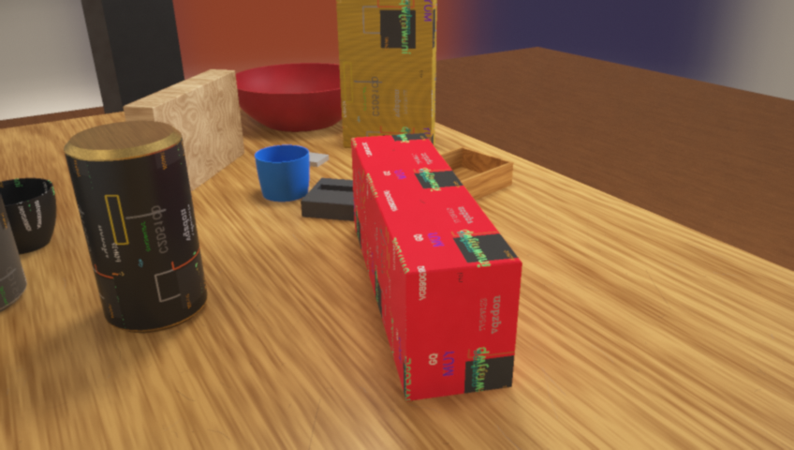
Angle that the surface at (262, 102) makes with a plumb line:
16°
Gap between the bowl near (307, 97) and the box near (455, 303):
25 centimeters
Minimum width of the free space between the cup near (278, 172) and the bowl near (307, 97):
13 centimeters
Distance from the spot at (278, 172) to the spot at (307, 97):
19 centimeters
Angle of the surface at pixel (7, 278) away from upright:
0°
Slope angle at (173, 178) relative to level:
90°
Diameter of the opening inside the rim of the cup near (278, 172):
5 centimeters
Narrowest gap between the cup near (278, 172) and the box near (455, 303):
8 centimeters
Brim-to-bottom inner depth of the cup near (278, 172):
3 centimeters
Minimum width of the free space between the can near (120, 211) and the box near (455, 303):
11 centimeters
